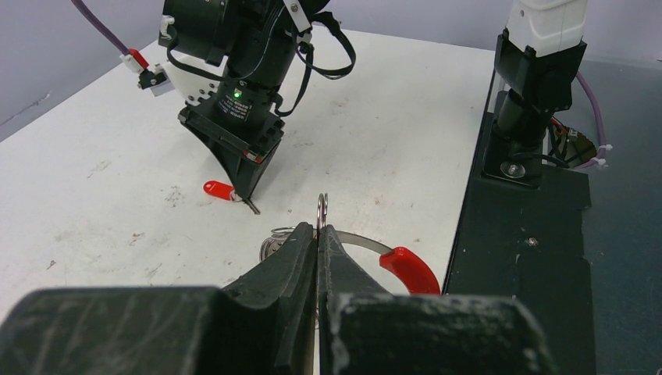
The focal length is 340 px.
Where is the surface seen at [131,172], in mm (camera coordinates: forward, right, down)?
(479, -282, -28)

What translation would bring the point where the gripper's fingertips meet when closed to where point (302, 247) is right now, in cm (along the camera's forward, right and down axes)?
(-3.9, -0.4, 0.1)

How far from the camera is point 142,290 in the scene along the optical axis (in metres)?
0.033

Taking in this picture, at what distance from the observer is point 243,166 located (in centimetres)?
39.1

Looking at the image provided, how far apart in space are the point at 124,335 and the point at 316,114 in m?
0.531

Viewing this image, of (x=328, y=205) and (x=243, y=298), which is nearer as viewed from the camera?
(x=243, y=298)

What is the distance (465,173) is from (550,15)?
19.4cm

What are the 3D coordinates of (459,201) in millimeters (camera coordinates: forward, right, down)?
(417, 161, 12)

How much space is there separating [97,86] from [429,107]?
24.03 inches

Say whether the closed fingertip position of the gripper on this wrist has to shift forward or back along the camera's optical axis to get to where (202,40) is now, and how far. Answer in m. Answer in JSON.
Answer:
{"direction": "forward", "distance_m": 0.129}

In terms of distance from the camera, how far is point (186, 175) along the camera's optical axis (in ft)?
1.538

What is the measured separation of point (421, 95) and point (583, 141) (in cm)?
24.2

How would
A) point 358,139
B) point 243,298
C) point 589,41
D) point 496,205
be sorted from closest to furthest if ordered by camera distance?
point 243,298, point 496,205, point 358,139, point 589,41

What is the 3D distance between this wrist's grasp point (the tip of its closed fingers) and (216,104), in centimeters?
25.0

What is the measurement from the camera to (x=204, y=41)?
0.278 metres

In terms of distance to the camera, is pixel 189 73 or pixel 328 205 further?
pixel 328 205

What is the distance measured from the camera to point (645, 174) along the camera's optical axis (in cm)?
42.7

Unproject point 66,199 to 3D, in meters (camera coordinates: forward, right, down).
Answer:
(0.451, -0.355, 0.010)

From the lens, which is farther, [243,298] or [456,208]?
[456,208]

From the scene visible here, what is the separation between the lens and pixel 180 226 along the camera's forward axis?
414mm

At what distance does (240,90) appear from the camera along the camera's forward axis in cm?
33.1

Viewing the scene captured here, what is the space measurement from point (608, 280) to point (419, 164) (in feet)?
0.783

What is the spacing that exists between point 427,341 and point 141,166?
0.536 meters

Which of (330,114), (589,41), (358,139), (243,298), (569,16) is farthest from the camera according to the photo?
(589,41)

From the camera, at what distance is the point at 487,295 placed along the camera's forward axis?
0.339 meters

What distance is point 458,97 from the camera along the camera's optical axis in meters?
0.555

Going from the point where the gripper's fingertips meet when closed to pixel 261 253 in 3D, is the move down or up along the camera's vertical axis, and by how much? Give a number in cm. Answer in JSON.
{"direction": "down", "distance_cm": 5.0}
